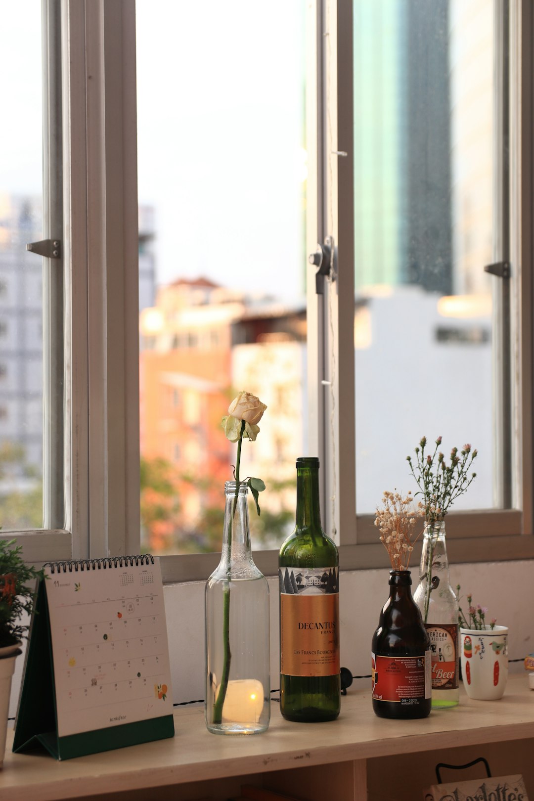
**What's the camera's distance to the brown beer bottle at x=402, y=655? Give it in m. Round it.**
1.5m

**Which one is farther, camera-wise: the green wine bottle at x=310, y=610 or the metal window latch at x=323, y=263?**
the metal window latch

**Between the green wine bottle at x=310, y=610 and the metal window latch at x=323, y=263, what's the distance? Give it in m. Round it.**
0.5m

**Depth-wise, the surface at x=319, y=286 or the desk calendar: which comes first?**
the desk calendar

